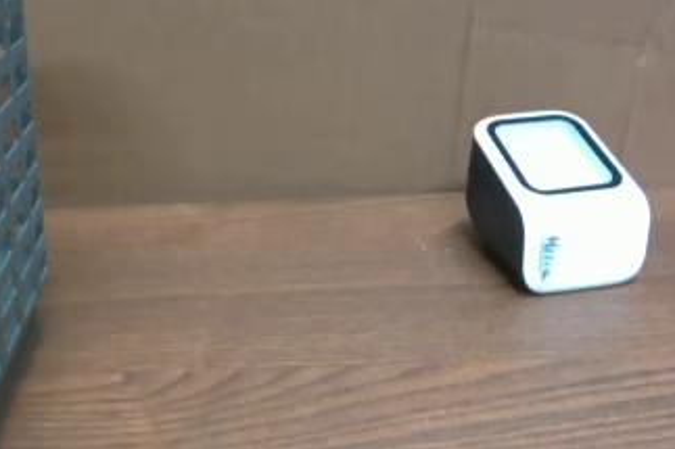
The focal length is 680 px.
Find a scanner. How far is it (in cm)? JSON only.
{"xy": [554, 199], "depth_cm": 44.1}
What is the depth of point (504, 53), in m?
0.560
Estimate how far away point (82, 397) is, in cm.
38.9
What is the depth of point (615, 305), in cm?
44.2
